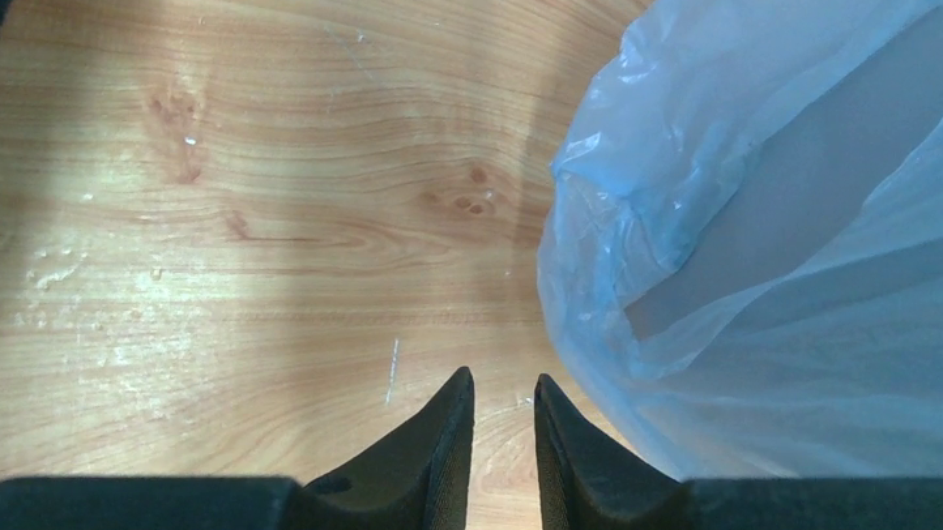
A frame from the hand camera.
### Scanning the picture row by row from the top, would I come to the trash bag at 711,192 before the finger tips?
Yes.

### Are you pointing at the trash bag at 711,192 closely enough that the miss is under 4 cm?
no

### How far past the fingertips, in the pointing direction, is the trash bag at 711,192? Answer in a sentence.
Ignoring sideways offset, the trash bag at 711,192 is ahead of the fingertips along the gripper's pointing direction by 8.7 cm.

